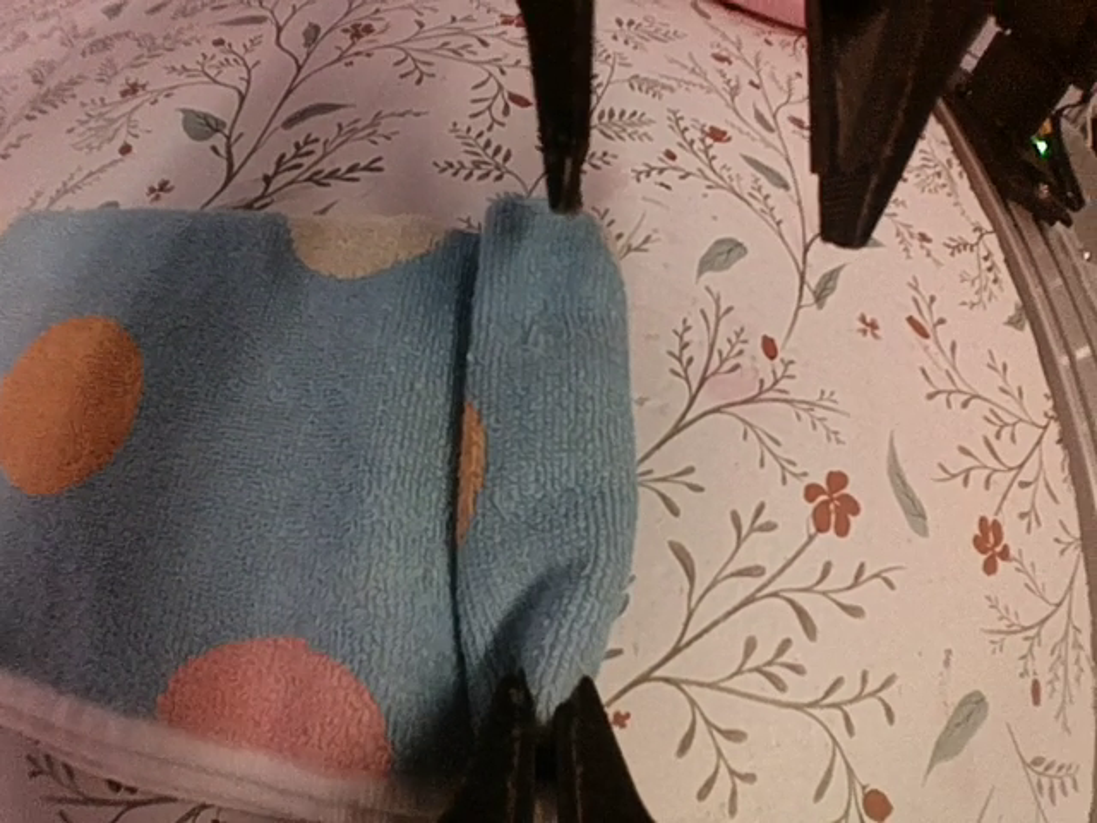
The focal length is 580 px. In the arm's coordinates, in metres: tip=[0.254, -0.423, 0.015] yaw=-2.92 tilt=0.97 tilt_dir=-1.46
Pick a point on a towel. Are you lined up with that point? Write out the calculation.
Towel: pixel (317, 458)
Going straight down, the gripper lands at: (534, 699)
Error right in the image ~ -0.046 m
Error up in the image ~ 0.043 m
Image right, in the arm's axes = (cos(yaw), sin(yaw)) = (cos(-2.92), sin(-2.92)) = (-0.976, -0.220)
Image up, in the arm's axes = (-sin(yaw), cos(yaw)) = (0.220, -0.976)
Move = error right * image right + error up * image up = -0.046 * (-0.976, -0.220) + 0.043 * (0.220, -0.976) = (0.054, -0.032) m
Goal = tip + move = (0.254, -0.423) + (0.054, -0.032) = (0.308, -0.455) m
Length of the move = sqrt(0.054**2 + (-0.032)**2) = 0.063 m
Lined up (within 0.02 m)? 0.063 >= 0.02, so no
